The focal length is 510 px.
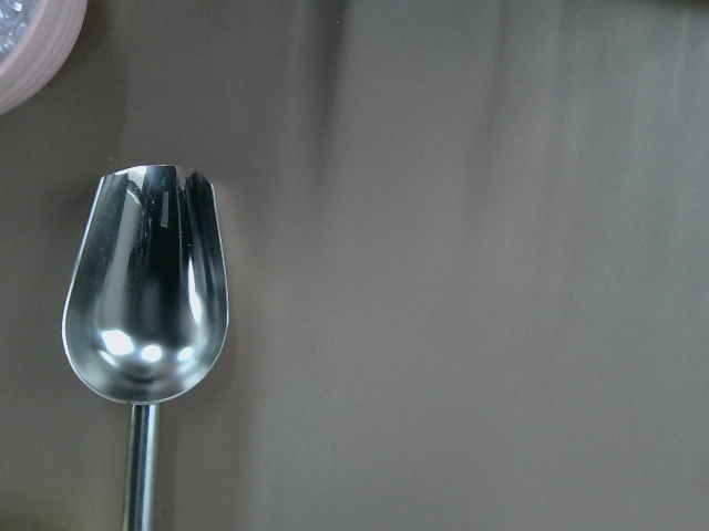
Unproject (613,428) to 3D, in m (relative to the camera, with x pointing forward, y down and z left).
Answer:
(0.353, 0.114, -0.178)

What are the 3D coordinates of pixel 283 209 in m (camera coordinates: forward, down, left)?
(0.333, -0.035, 0.047)

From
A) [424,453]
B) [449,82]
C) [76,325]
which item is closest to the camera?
[76,325]

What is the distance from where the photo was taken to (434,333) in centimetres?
34.3

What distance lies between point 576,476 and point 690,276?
158 millimetres

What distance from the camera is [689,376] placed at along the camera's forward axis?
0.352m

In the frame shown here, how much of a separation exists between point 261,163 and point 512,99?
0.548 feet

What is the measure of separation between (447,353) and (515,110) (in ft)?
0.545

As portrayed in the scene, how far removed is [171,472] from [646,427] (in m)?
0.327

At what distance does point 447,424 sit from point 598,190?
0.186 meters

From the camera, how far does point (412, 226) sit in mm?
336

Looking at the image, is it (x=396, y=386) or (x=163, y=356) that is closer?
(x=163, y=356)

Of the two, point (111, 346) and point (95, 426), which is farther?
point (95, 426)

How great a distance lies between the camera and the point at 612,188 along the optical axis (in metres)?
0.339

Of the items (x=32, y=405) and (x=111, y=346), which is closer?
(x=111, y=346)

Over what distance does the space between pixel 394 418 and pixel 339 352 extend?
0.060 metres

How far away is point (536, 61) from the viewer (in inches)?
12.98

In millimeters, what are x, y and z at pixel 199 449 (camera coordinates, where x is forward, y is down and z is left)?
(344, 125, 105)

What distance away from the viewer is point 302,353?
34.1cm

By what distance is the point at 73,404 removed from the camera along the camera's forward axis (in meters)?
0.338

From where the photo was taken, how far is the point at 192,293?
0.312 meters

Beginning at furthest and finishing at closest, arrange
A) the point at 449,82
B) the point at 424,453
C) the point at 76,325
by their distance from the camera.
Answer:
the point at 424,453
the point at 449,82
the point at 76,325

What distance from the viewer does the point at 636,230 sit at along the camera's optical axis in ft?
1.121
